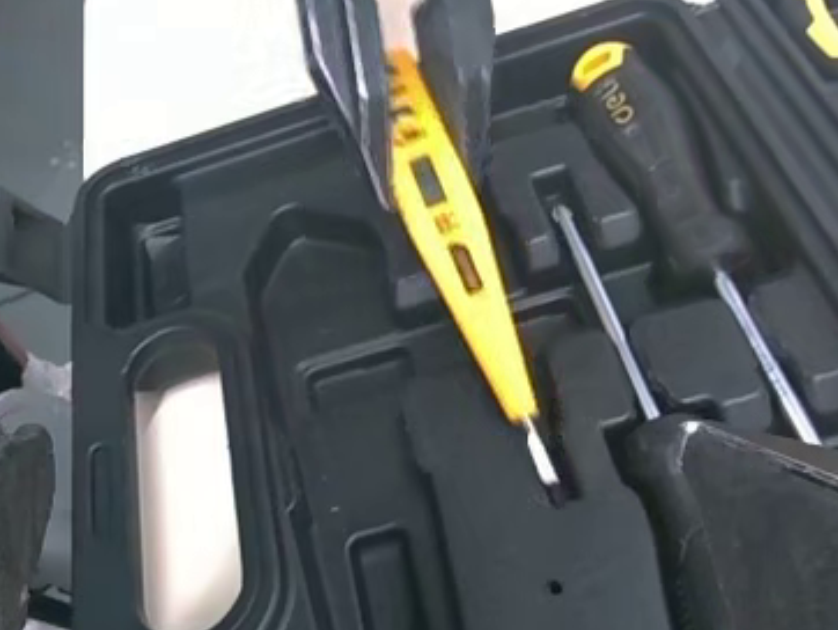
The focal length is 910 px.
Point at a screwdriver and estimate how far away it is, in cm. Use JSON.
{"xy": [633, 119], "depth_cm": 24.1}
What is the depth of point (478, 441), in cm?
20.8
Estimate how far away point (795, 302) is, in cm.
20.4
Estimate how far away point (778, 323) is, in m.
0.203
